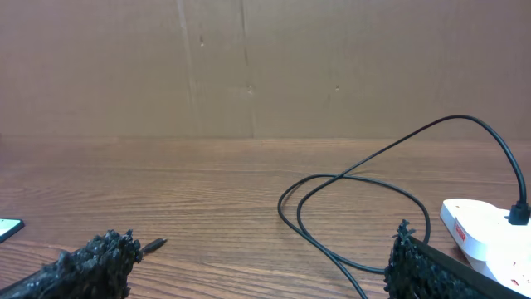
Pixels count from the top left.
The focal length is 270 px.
If this image were spun half a turn, would the gripper appear left of the plug at column 518, row 208?
Answer: no
Would turning the camera to the right make the power strip at column 493, row 241 drift toward the edge of the frame?
Answer: no
